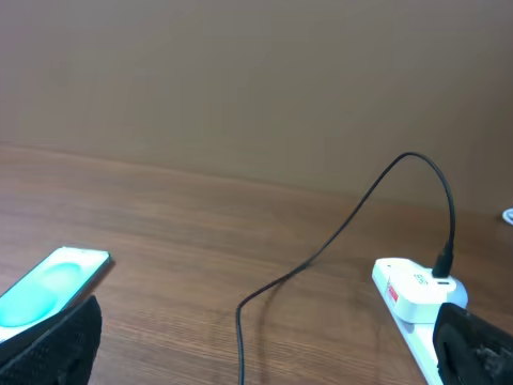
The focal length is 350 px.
**Is the small rectangular cyan-screened smartphone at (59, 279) right of the gripper or left of it?**
left

**Given the gripper's current pointing direction, how far ahead of the fingertips is the small rectangular cyan-screened smartphone, in mm? Leave out the unit.**
212

